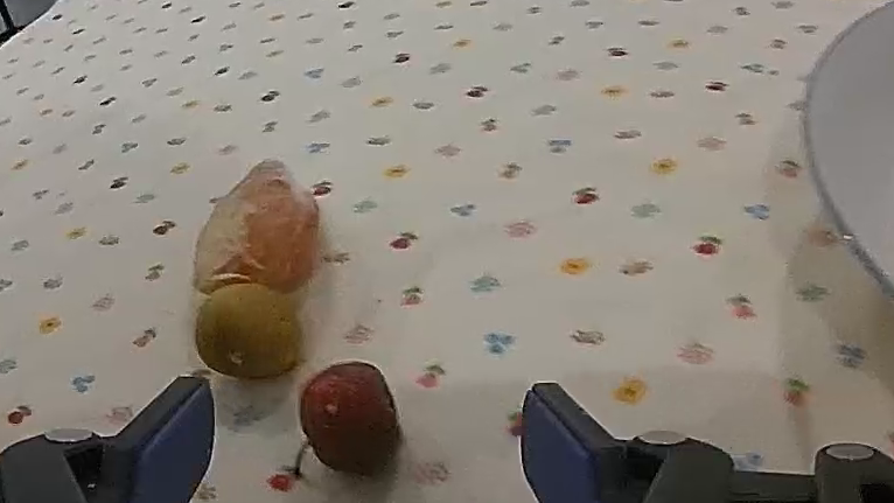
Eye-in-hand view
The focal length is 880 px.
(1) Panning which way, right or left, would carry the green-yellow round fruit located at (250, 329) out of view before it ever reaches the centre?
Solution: right
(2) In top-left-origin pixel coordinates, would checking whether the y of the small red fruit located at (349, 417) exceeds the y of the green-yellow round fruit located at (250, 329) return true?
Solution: yes
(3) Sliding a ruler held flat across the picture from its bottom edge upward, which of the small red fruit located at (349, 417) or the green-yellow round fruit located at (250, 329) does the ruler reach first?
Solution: the small red fruit
